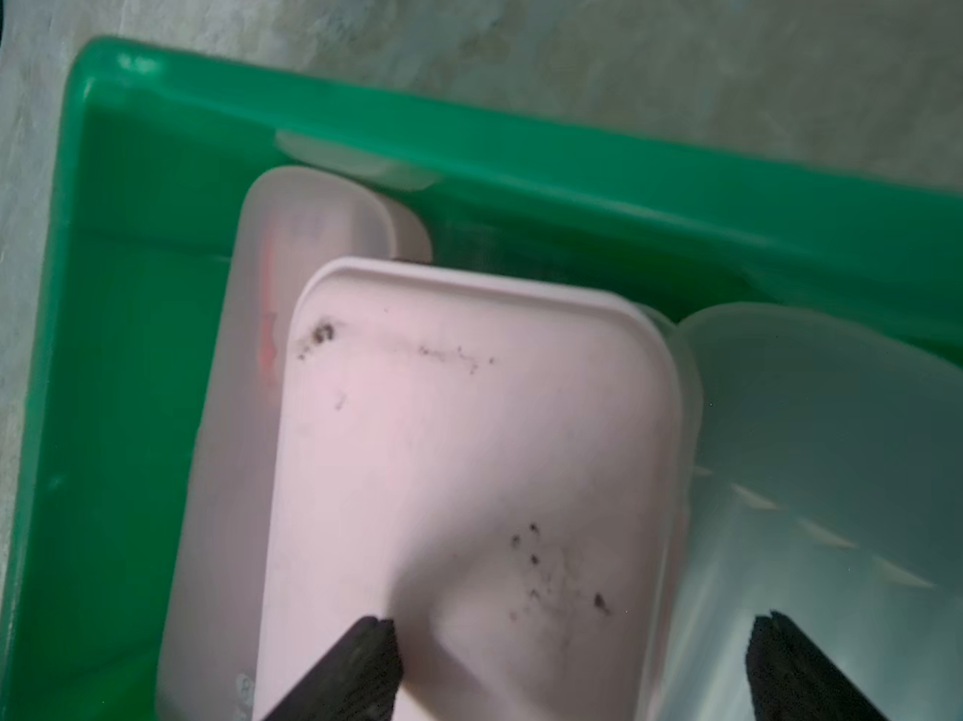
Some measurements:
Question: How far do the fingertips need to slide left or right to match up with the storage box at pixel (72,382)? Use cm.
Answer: left: 15.4

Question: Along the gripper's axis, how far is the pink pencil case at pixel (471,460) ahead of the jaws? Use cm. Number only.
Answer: 1.1

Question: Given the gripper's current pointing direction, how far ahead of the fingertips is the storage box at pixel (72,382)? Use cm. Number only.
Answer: 7.3

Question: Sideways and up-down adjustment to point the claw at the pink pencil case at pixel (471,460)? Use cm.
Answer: left: 1.6, up: 3.2

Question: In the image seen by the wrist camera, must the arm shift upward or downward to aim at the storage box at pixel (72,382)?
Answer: up

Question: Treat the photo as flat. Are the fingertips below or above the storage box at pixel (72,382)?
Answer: below

